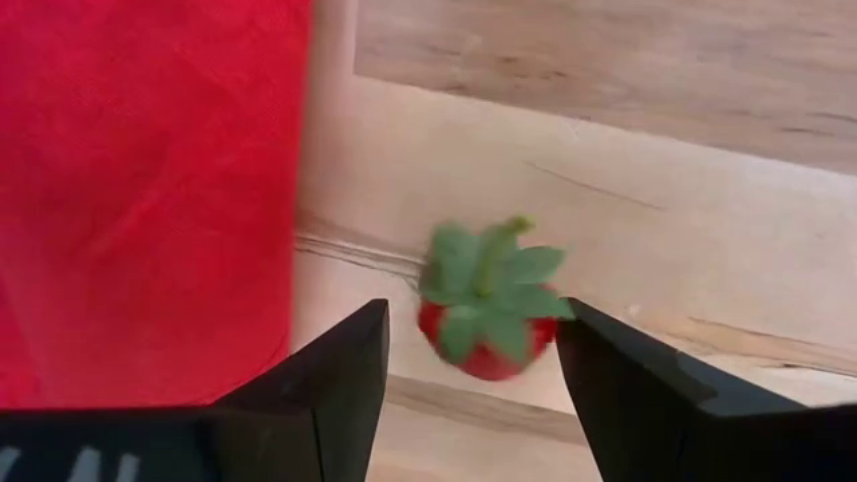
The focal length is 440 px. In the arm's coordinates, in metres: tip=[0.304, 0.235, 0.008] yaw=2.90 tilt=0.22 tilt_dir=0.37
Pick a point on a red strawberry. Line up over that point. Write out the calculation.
Red strawberry: pixel (488, 323)
Going straight down, the gripper lands at: (479, 315)
Offset right in the picture ≈ 0.003 m
Offset up in the picture ≈ 0.002 m
Picture right, in the arm's axes = (cos(yaw), sin(yaw)) = (cos(2.90), sin(2.90)) = (-0.971, 0.239)
Picture up, in the arm's axes = (-sin(yaw), cos(yaw)) = (-0.239, -0.971)
Move = offset right × picture right + offset up × picture up = 0.003 × (-0.971, 0.239) + 0.002 × (-0.239, -0.971) = (-0.003, -0.001) m
Goal = tip + move = (0.304, 0.235) + (-0.003, -0.001) = (0.301, 0.234) m
Length of the move = √((-0.003)² + (-0.001)²) = 0.003 m
Lined up already (within 0.02 m)? 0.003 < 0.02, so yes
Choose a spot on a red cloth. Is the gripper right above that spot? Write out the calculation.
Red cloth: pixel (147, 188)
Going straight down, the gripper lands at: (479, 315)
Offset right in the picture ≈ -0.066 m
Offset up in the picture ≈ 0.037 m
Picture right, in the arm's axes = (cos(yaw), sin(yaw)) = (cos(2.90), sin(2.90)) = (-0.971, 0.239)
Picture up, in the arm's axes = (-sin(yaw), cos(yaw)) = (-0.239, -0.971)
Move = offset right × picture right + offset up × picture up = -0.066 × (-0.971, 0.239) + 0.037 × (-0.239, -0.971) = (0.055, -0.052) m
Goal = tip + move = (0.304, 0.235) + (0.055, -0.052) = (0.359, 0.183) m
Length of the move = √(0.055² + (-0.052)²) = 0.076 m
Lined up (within 0.02 m)? 0.076 ≥ 0.02, so no
